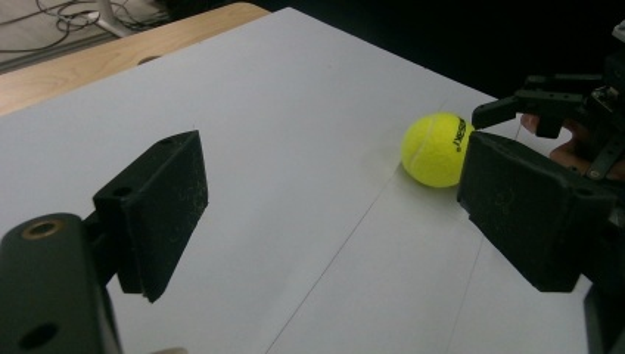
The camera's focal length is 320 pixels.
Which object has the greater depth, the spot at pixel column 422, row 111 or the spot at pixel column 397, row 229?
The spot at pixel column 422, row 111 is more distant.
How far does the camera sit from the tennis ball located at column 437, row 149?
26.0 cm from the camera.
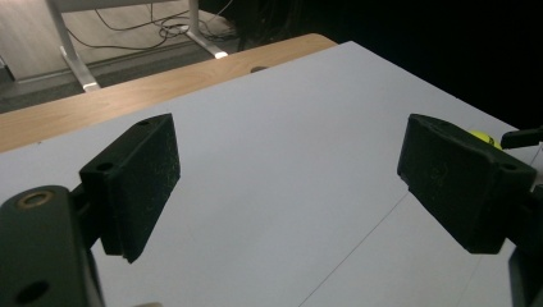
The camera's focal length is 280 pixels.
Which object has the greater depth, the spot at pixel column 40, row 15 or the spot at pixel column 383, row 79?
The spot at pixel column 40, row 15 is more distant.
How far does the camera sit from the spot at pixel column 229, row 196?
28.9 cm from the camera.
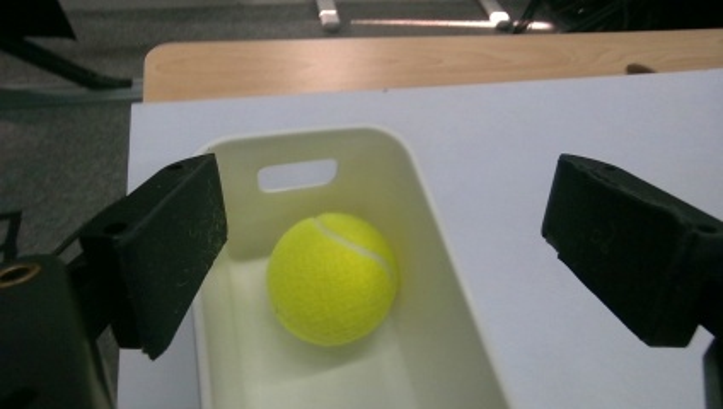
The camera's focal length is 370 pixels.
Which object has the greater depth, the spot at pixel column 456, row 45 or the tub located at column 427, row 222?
The spot at pixel column 456, row 45 is more distant.
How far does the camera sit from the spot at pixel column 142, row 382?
18.9 cm from the camera.
